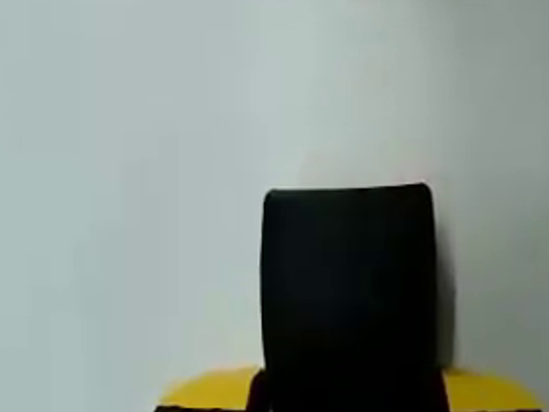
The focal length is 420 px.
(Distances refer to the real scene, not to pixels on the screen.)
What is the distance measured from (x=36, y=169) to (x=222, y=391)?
167mm

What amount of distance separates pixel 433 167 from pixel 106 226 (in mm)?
138

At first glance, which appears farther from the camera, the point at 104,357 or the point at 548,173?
the point at 104,357

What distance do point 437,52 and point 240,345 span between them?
5.47 inches

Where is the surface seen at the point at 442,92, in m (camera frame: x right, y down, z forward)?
(0.065, -0.044, 0.150)

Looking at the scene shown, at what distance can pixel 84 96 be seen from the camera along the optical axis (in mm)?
206

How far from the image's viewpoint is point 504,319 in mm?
120

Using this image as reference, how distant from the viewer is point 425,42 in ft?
0.52

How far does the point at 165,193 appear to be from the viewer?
171mm

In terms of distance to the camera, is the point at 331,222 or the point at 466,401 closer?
the point at 466,401

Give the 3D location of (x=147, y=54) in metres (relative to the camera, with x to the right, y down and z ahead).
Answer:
(-0.068, -0.076, 0.201)

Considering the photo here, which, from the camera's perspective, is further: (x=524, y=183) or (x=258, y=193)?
(x=258, y=193)

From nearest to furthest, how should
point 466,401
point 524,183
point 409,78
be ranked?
point 466,401 → point 524,183 → point 409,78

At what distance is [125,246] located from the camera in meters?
0.17

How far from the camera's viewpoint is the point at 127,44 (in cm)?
20.9

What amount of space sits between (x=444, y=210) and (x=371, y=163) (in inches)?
1.26

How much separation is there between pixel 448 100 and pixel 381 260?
79 mm

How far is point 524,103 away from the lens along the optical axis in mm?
139

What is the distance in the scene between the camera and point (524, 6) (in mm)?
151

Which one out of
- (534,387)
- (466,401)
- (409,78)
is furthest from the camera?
(409,78)

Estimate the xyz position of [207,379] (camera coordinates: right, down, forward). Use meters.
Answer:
(-0.019, 0.045, 0.102)

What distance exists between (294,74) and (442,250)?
95mm

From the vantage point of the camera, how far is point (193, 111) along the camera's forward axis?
18.0cm
